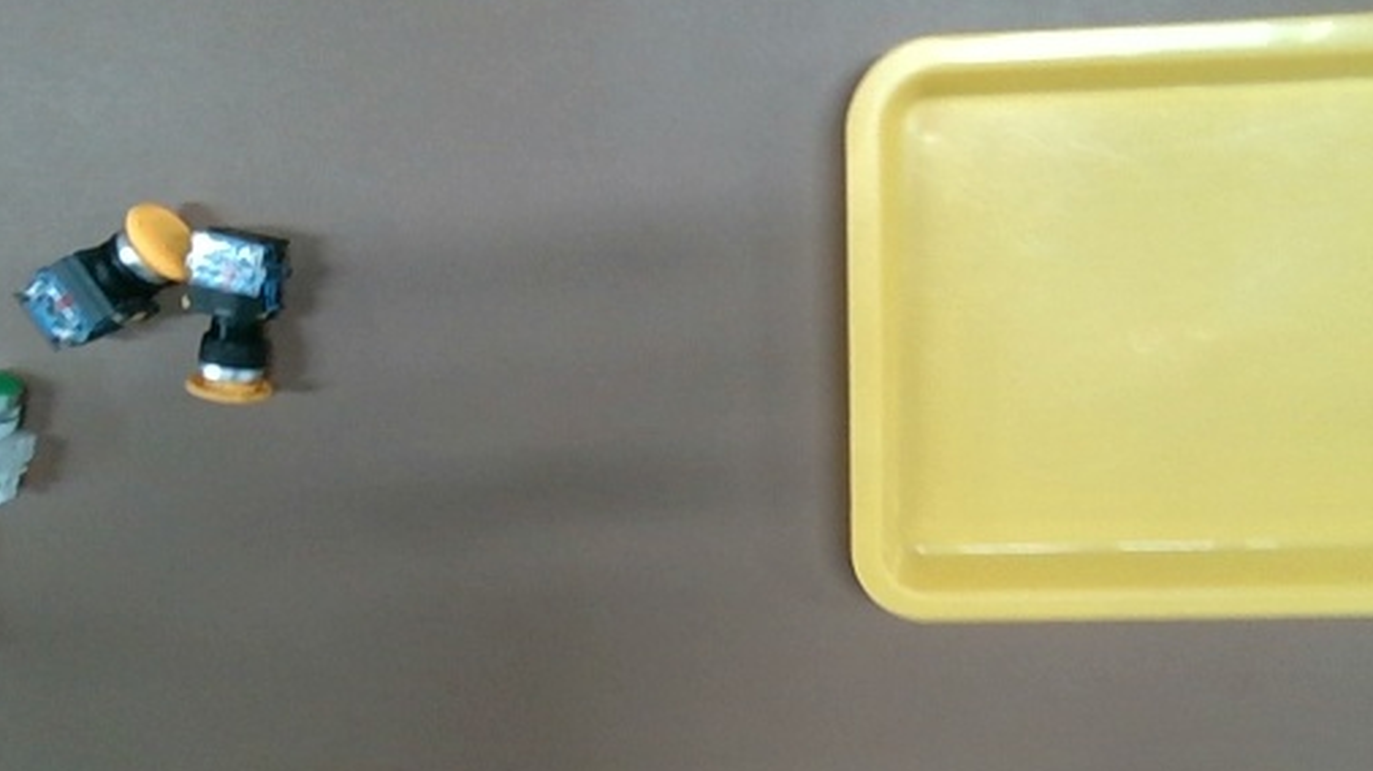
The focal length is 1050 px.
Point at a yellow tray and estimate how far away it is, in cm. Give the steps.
Pixel: (1230, 321)
Opposite edges: (1216, 24), (1224, 616)
Apparent size = sqrt((1224 - 1216)^2 + (616 - 24)^2) = 592 px
Physical size ≈ 26.5 cm
Depth = focal length * physical size / apparent size = 1050 * 26.5 / 592 = 47.0 cm
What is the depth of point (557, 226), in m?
0.486
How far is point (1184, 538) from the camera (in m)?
0.516
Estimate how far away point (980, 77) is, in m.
0.440
